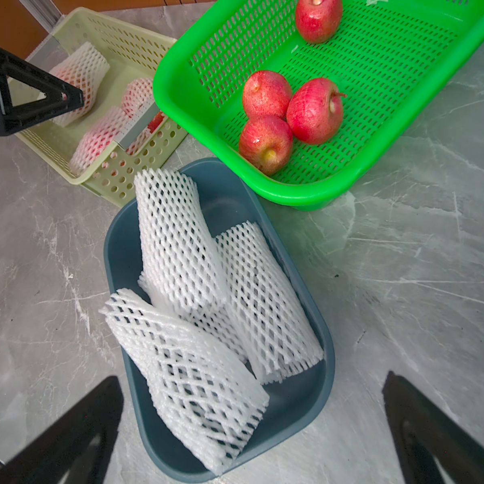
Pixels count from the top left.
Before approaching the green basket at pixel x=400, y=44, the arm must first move 18.6 cm right and 13.8 cm up.
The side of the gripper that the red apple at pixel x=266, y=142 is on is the right.
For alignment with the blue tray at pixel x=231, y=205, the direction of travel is left.
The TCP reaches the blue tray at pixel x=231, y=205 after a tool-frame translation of 3.0 cm left, 3.0 cm down and 25.2 cm forward.
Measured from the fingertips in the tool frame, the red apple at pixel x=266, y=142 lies 1.1 cm right, 4.3 cm up and 23.6 cm forward.
